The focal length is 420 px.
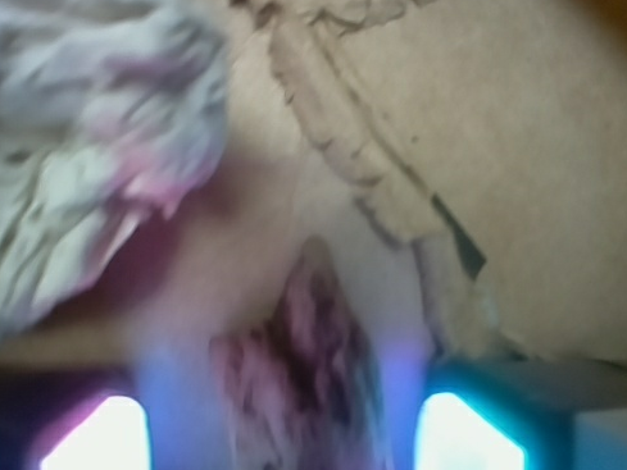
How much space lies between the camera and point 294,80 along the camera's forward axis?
0.06 metres

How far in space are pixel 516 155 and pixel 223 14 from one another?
4.8cm

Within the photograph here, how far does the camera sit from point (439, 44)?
6.5 centimetres

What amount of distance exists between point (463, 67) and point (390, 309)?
3.8 centimetres

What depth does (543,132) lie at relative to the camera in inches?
2.60

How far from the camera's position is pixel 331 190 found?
6.3 cm

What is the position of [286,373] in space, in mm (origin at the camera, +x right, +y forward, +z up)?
(-4, 60, -20)

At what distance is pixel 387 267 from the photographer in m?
0.06

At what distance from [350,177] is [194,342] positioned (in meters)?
0.03

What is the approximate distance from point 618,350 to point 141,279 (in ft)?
0.24

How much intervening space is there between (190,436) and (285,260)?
0.097 ft

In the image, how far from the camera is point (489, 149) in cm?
6.5

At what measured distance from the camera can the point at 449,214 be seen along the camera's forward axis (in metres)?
0.06

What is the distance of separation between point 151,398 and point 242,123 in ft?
0.14

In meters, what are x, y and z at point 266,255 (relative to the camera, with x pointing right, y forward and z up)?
(-0.007, 0.063, -0.003)

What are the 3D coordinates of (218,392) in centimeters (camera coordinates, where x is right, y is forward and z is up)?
(-1.4, 6.0, -2.3)

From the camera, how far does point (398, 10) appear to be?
0.06 m

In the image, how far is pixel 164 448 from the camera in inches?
2.31
